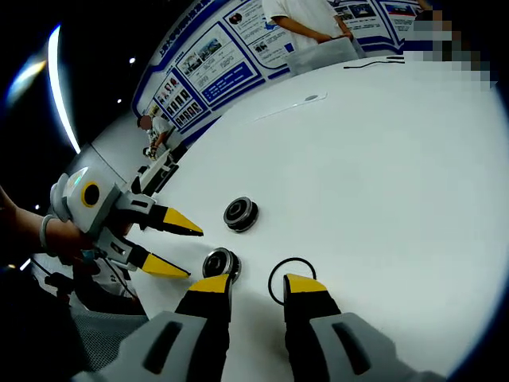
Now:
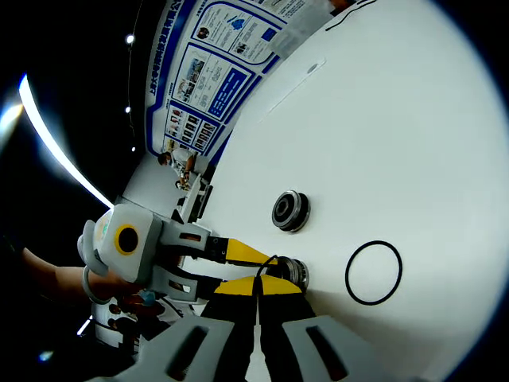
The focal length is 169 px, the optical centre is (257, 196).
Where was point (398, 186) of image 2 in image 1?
[332, 224]
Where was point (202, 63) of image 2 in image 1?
[219, 45]
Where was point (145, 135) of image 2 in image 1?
[135, 91]
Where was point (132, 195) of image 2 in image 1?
[100, 146]
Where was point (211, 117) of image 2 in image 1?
[202, 99]
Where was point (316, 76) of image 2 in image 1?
[312, 106]
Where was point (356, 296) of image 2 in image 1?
[274, 296]
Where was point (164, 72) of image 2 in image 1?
[181, 39]
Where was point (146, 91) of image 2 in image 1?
[157, 49]
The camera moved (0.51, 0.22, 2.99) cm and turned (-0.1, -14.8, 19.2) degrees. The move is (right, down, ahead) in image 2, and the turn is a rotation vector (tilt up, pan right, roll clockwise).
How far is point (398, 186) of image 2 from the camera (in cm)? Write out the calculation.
Same point in image 1: (332, 224)
Lens distortion: too large to triangulate
Depth by eye ≈ 9.0 cm
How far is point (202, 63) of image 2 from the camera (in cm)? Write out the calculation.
Same point in image 1: (219, 45)
Lens distortion: too large to triangulate
Depth by eye ≈ 170.3 cm
